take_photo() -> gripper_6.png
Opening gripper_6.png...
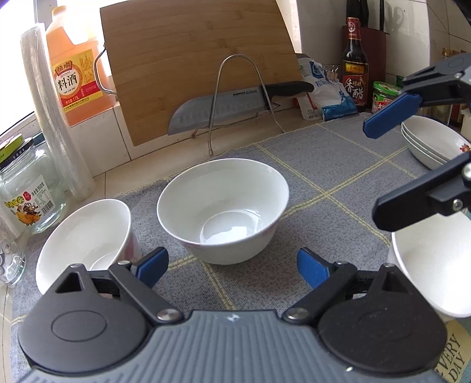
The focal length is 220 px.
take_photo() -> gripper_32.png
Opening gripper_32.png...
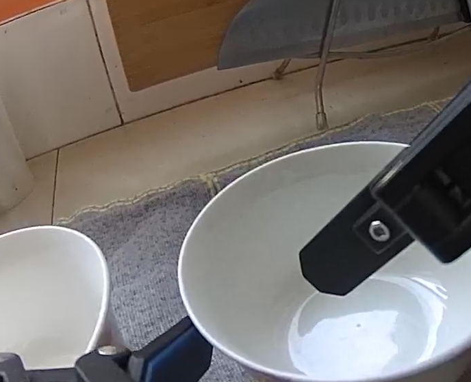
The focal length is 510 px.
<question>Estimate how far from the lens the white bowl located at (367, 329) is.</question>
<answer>about 16.4 centimetres</answer>
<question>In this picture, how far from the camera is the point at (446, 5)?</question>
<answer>about 31.7 centimetres</answer>
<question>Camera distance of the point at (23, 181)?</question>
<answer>about 33.6 centimetres</answer>
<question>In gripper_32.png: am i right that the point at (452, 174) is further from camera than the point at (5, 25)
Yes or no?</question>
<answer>no</answer>
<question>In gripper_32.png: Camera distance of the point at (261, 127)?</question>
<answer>about 33.7 centimetres</answer>
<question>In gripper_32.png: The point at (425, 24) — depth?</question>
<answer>about 32.1 centimetres</answer>
